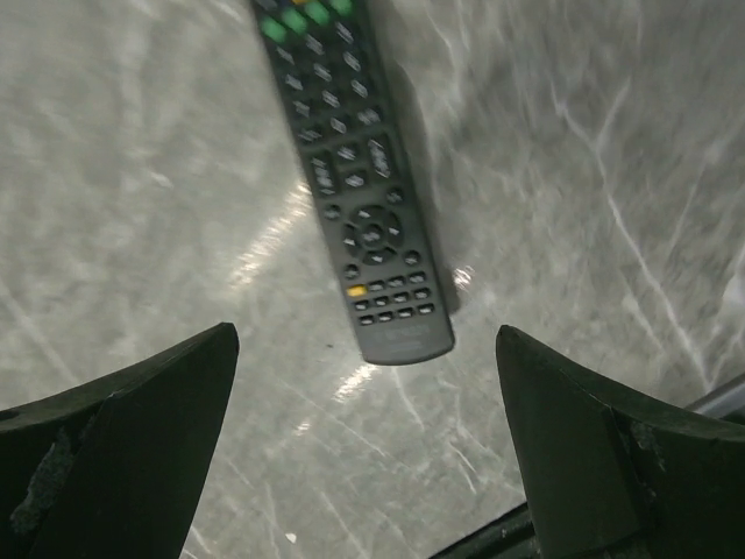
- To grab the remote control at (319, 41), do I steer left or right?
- left
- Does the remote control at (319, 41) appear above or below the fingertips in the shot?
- above
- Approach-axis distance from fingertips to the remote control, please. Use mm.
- approximately 109 millimeters
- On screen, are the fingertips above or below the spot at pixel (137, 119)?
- below
